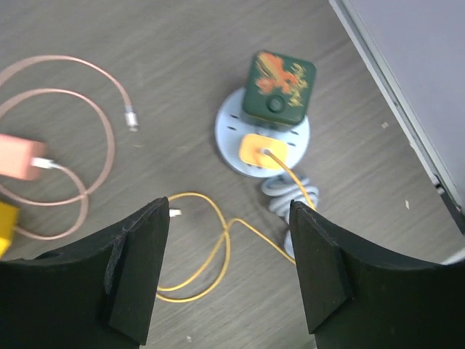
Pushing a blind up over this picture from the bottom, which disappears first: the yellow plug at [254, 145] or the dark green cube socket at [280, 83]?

the yellow plug

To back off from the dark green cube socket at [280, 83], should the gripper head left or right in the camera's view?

left

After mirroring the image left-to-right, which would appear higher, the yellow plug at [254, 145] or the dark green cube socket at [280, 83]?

the dark green cube socket

